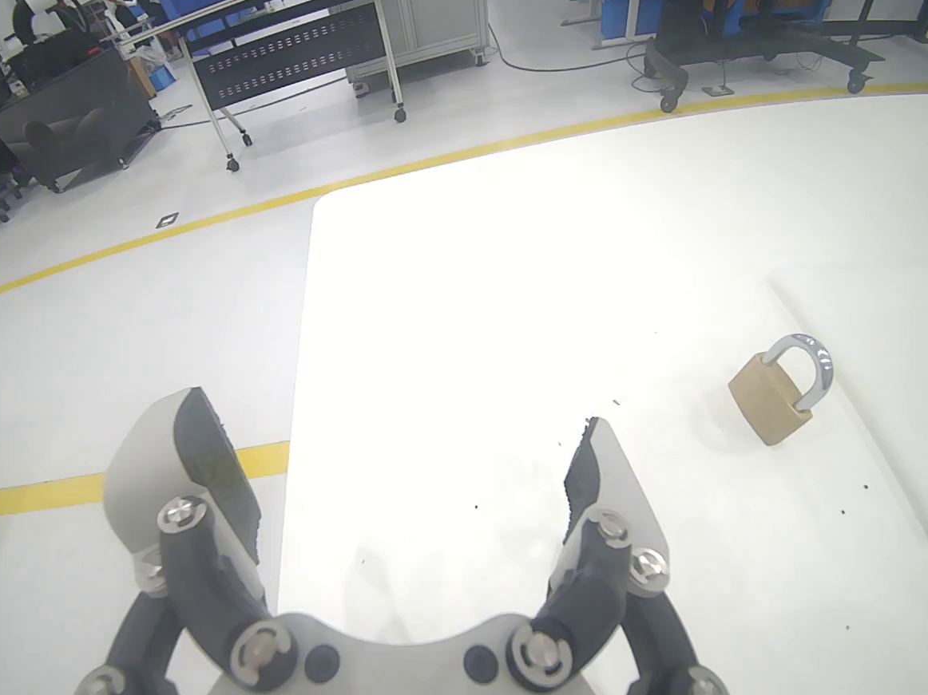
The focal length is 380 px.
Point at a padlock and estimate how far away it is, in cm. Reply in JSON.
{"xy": [765, 394], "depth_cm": 20.6}
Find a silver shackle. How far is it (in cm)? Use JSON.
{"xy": [822, 359], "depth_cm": 17.2}
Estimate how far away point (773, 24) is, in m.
1.617
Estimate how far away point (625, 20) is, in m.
2.152
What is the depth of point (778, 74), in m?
1.732
